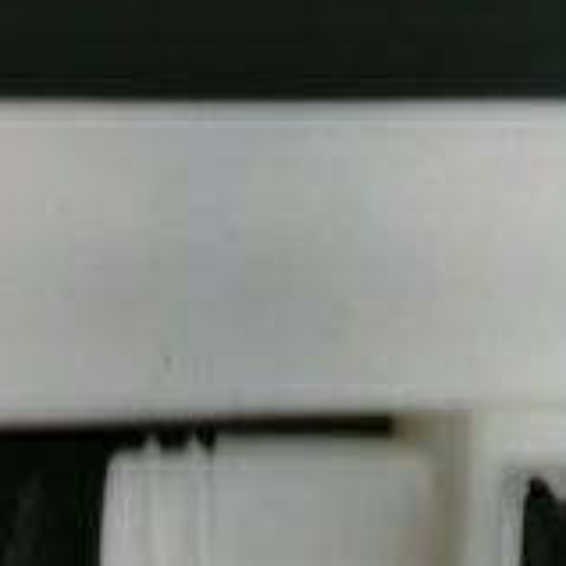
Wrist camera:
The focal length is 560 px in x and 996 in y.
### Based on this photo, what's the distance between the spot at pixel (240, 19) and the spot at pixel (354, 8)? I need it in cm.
1.9

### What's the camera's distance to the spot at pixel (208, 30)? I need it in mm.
92

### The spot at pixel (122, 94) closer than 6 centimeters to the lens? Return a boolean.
False

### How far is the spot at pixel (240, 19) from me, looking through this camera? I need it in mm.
92

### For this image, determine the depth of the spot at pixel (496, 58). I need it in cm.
9.8

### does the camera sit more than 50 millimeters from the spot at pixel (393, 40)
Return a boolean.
True

